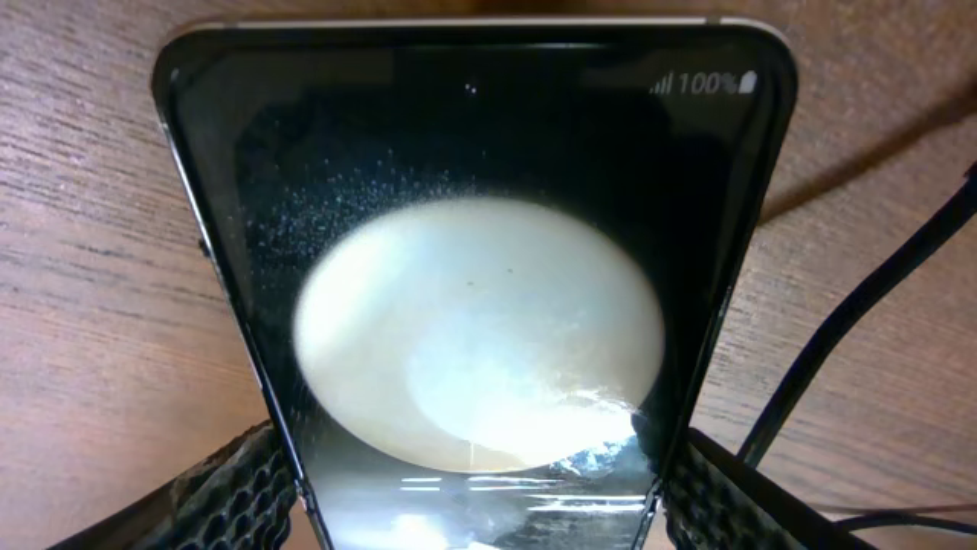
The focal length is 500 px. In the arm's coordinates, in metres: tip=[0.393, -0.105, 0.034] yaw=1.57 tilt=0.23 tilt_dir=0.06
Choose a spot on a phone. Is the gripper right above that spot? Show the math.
Phone: pixel (477, 182)
Where the gripper would land: (484, 451)
Error right in the image ≈ -0.001 m
Error up in the image ≈ 0.055 m
Image right, in the arm's axes = (cos(yaw), sin(yaw)) = (cos(1.57), sin(1.57)) = (0.001, 1.000)
Image up, in the arm's axes = (-sin(yaw), cos(yaw)) = (-1.000, 0.001)
Move = error right · image right + error up · image up = -0.001 · (0.001, 1.000) + 0.055 · (-1.000, 0.001) = (-0.055, -0.001) m
New position = tip + move = (0.393, -0.105) + (-0.055, -0.001) = (0.338, -0.106) m
Length of the move = √((-0.055)² + (-0.001)²) = 0.055 m
Lined up (within 0.02 m)? 0.055 ≥ 0.02, so no
